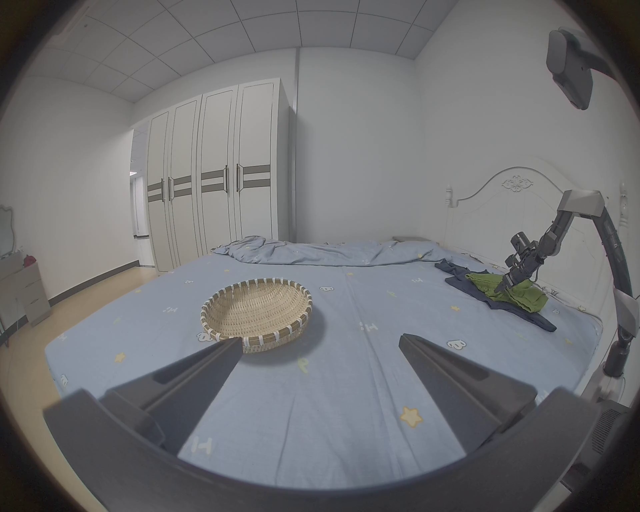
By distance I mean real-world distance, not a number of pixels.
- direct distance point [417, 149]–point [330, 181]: 1.12 m.
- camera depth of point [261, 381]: 0.26 m.
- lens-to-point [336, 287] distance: 0.65 m.
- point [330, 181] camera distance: 1.78 m.
